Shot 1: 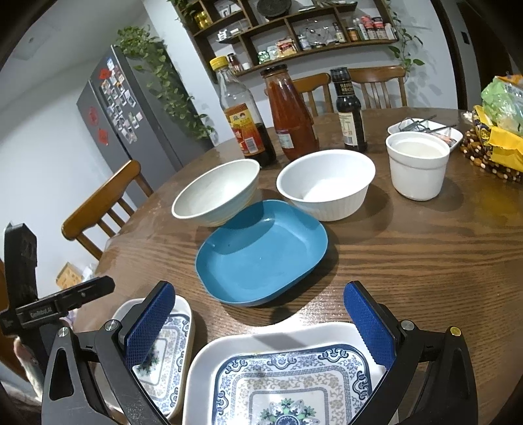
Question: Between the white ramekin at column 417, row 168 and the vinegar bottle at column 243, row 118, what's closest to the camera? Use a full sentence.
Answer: Between the white ramekin at column 417, row 168 and the vinegar bottle at column 243, row 118, the one closer to the camera is the white ramekin.

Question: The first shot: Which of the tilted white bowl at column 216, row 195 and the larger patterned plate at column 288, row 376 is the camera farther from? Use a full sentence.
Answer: Comparing how far the tilted white bowl at column 216, row 195 and the larger patterned plate at column 288, row 376 are from the camera, the farther is the tilted white bowl.

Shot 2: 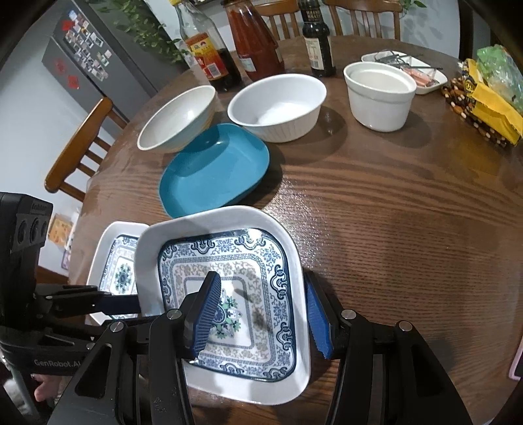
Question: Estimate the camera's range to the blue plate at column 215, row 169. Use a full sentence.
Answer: Judging by eye, the blue plate at column 215, row 169 is 23.7 cm from the camera.

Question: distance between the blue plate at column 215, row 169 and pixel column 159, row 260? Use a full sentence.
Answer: Measured in 3D, the distance from the blue plate at column 215, row 169 to pixel column 159, row 260 is 12.6 cm.

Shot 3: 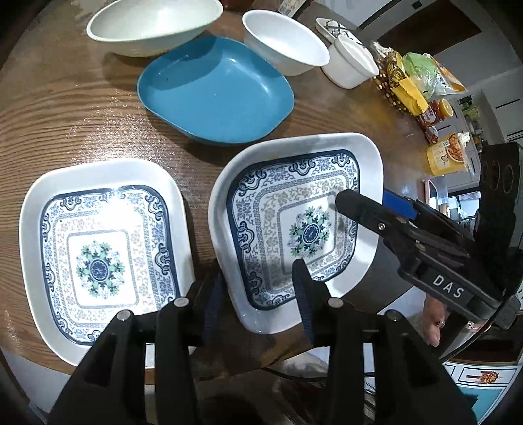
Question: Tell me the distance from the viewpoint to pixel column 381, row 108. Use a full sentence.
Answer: From the viewpoint of this photo, pixel column 381, row 108 is 31.1 cm away.

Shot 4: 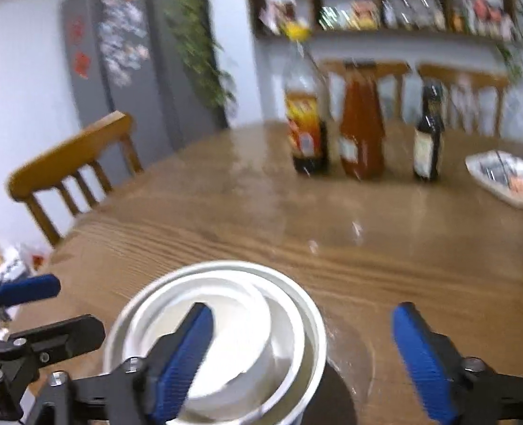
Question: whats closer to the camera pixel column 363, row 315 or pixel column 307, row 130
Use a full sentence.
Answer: Out of pixel column 363, row 315 and pixel column 307, row 130, closest to the camera is pixel column 363, row 315.

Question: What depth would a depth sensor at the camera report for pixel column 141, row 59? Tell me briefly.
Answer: Pixel column 141, row 59 sits 114.9 cm from the camera.

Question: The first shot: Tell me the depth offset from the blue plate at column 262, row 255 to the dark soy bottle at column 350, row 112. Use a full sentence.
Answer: Relative to the camera, the dark soy bottle at column 350, row 112 is deeper than the blue plate at column 262, row 255 by 5.0 cm.

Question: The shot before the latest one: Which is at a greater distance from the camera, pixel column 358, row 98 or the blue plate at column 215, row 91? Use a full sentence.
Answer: Between pixel column 358, row 98 and the blue plate at column 215, row 91, the object deeper in the scene is pixel column 358, row 98.

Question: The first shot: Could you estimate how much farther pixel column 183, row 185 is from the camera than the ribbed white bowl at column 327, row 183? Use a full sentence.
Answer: Measured from the camera, pixel column 183, row 185 sits behind the ribbed white bowl at column 327, row 183 by 25.9 cm.

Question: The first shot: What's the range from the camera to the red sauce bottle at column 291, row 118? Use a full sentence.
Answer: The camera is separated from the red sauce bottle at column 291, row 118 by 30.5 cm.

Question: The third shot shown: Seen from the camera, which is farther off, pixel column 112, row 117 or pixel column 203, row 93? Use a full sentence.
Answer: Between pixel column 203, row 93 and pixel column 112, row 117, the one that lies farther from the camera is pixel column 203, row 93.

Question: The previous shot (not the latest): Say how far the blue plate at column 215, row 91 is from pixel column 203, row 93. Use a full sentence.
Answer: The distance from the blue plate at column 215, row 91 to pixel column 203, row 93 is 1.3 cm.

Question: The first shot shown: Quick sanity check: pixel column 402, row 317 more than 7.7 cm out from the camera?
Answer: Yes.

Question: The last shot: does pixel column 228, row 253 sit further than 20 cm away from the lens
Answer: Yes.

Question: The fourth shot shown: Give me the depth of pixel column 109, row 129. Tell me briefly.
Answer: Pixel column 109, row 129 sits 76.2 cm from the camera.

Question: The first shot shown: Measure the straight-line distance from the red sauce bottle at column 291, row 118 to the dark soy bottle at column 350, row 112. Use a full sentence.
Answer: The actual distance between the red sauce bottle at column 291, row 118 and the dark soy bottle at column 350, row 112 is close to 10.1 cm.

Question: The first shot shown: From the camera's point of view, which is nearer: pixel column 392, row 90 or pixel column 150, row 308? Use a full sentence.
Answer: Weighing pixel column 392, row 90 against pixel column 150, row 308 for camera distance, the nearer is pixel column 150, row 308.

